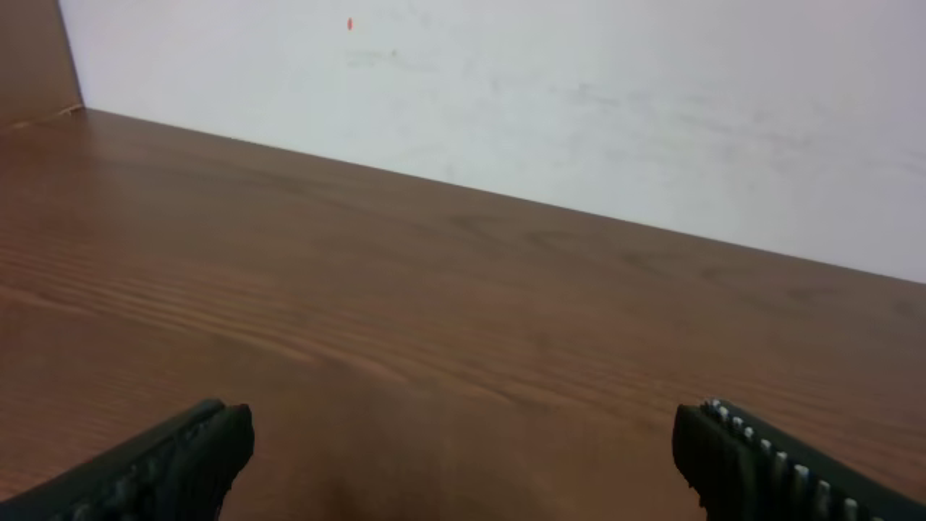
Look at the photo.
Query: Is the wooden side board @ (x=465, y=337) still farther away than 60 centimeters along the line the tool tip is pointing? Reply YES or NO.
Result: NO
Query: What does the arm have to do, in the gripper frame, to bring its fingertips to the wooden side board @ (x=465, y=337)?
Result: left by 0.1 centimeters, down by 15.3 centimeters, forward by 24.9 centimeters
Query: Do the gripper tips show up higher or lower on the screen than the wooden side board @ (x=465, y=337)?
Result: lower
